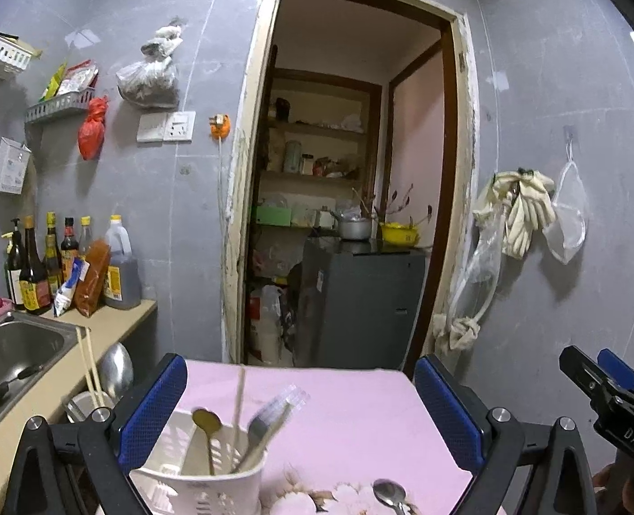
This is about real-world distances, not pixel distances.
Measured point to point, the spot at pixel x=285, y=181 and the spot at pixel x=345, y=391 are 179.7cm apart.
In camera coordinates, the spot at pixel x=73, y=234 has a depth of 60.8cm.
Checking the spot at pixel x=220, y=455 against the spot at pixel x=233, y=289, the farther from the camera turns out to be the spot at pixel x=233, y=289.
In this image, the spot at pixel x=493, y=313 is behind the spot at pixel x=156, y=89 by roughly 25.3cm.
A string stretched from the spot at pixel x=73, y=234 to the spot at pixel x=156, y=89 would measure 50.1cm.
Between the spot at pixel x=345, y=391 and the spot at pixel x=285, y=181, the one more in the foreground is the spot at pixel x=345, y=391.
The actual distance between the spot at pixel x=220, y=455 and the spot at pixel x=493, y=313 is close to 90.1cm.
